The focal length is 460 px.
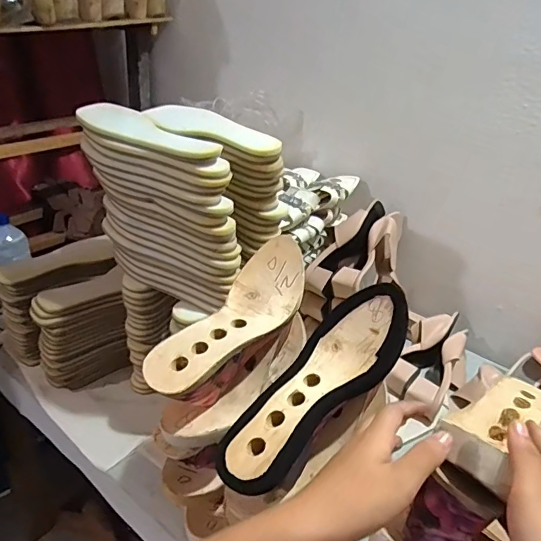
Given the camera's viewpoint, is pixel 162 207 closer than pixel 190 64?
Yes

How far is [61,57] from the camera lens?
46.65 inches

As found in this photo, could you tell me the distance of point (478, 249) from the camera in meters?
0.89

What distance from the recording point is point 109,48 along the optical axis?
1.25m

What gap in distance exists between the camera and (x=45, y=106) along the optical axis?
1273 millimetres

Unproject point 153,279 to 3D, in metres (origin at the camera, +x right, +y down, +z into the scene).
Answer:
(-0.170, 0.013, 0.665)

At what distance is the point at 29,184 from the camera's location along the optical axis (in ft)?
4.16

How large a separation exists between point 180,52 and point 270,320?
0.93m

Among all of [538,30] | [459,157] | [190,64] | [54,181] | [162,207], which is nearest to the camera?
[162,207]

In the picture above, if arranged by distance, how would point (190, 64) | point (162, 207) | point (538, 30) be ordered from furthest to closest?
1. point (190, 64)
2. point (538, 30)
3. point (162, 207)

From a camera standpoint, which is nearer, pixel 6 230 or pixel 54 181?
pixel 6 230

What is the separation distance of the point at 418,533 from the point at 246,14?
3.564 ft

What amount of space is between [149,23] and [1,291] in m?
0.75

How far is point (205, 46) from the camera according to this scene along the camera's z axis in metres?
1.12

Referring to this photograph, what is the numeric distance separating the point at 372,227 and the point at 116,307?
504mm

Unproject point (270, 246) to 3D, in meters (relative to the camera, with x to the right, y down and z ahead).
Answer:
(0.000, -0.029, 0.552)

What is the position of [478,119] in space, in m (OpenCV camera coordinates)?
(0.371, -0.270, 0.814)

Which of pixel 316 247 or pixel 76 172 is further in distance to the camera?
pixel 76 172

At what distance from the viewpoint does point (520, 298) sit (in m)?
0.89

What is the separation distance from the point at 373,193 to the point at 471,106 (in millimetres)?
256

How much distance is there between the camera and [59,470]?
1230mm

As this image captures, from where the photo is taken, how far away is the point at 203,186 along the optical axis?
554 millimetres

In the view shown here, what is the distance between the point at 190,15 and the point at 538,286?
0.99 m
